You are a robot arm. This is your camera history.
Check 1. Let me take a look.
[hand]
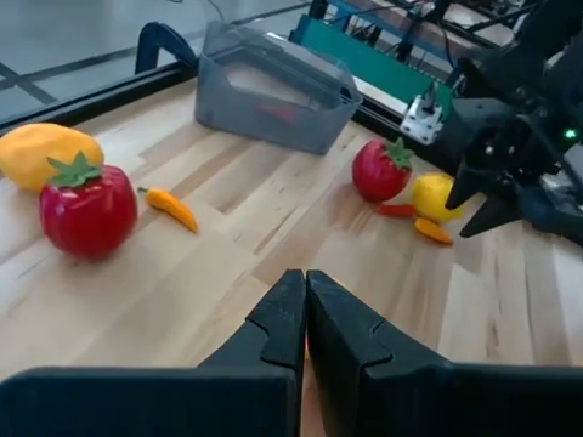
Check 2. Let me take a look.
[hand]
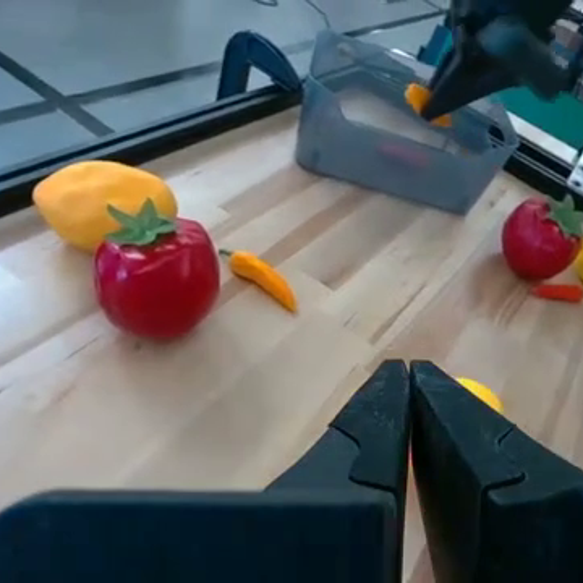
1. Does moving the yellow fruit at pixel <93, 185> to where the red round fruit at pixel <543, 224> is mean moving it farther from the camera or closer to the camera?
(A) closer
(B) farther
B
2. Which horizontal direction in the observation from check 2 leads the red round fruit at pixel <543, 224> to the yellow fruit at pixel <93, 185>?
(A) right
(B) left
B
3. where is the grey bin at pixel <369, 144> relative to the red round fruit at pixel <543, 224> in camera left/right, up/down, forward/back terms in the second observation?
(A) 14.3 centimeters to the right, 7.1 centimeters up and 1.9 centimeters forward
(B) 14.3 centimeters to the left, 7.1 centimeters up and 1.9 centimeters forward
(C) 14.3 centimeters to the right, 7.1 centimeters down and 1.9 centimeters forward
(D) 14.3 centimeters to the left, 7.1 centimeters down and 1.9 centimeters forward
B
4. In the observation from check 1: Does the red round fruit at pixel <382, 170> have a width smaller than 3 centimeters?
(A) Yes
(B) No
B
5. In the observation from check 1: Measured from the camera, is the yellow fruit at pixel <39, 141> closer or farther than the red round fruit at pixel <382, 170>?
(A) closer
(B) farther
A
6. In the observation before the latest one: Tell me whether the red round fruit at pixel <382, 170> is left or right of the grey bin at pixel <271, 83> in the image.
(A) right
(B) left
A
